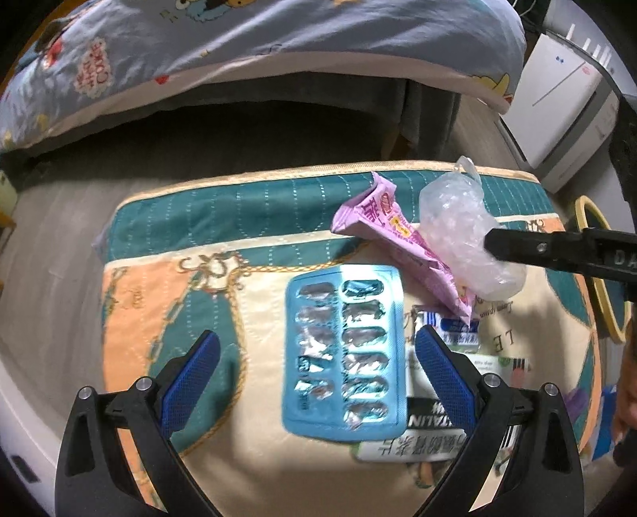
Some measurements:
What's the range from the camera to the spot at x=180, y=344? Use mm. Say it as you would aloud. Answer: One hundred thirty millimetres.
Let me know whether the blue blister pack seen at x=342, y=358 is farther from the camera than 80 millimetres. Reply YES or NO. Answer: YES.
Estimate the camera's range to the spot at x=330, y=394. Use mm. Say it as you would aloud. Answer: One hundred seventeen millimetres.
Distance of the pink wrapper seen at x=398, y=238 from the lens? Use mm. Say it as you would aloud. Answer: One hundred thirty-seven millimetres.
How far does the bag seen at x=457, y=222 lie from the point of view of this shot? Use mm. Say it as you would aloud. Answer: One hundred twenty-seven millimetres.
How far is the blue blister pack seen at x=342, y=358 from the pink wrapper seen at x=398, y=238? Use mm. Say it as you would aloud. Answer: Seventy-four millimetres.
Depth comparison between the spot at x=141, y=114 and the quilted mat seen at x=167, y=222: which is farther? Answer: The spot at x=141, y=114.
